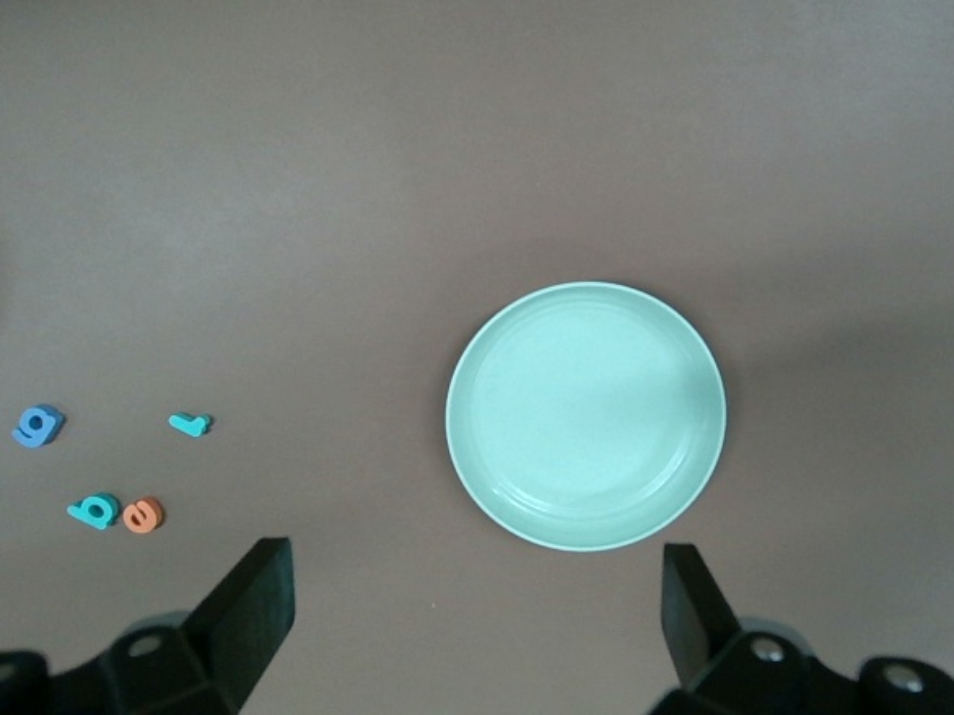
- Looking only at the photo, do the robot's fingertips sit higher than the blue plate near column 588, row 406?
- No.
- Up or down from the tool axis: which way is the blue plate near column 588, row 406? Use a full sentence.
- For pointing at the blue plate near column 588, row 406, the required vertical shift in the end effector's frame is down.
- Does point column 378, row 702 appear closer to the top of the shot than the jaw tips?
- No.
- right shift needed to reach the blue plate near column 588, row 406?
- yes
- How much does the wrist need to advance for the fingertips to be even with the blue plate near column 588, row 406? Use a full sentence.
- Ignoring sideways offset, the blue plate near column 588, row 406 is ahead of the fingertips along the gripper's axis by 0.296 m.
